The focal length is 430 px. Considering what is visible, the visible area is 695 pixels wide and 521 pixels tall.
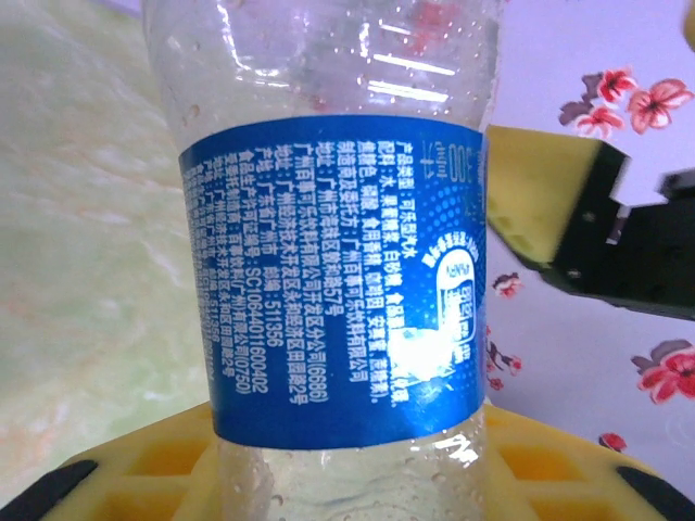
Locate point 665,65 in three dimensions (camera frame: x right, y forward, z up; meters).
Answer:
(0.393, 0.523, 0.241)

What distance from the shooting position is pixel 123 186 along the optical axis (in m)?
0.323

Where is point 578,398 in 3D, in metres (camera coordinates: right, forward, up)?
(0.345, 0.632, -0.207)

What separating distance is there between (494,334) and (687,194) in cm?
53.7

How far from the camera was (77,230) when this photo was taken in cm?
27.7

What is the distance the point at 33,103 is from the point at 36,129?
0.98 inches

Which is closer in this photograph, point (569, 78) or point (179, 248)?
point (179, 248)

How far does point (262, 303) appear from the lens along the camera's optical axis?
0.056 meters

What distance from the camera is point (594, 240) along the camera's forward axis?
0.181m

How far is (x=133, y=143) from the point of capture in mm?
353

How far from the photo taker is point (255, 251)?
0.183 feet

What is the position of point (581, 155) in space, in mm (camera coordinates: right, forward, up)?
(99, 179, 44)

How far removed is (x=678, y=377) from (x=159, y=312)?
650 millimetres

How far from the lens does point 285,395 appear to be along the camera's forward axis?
5.5 centimetres

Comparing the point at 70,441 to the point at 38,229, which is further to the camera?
the point at 38,229

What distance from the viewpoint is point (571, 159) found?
0.587 ft

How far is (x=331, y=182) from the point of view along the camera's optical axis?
0.055m

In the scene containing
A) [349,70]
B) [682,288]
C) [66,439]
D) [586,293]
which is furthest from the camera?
[66,439]

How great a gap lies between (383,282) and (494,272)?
2.111 feet

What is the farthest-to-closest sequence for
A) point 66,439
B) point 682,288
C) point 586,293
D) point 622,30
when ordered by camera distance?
point 622,30
point 66,439
point 586,293
point 682,288

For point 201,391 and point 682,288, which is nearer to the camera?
point 682,288

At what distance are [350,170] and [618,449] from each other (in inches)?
29.40

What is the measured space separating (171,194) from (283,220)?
1.102ft
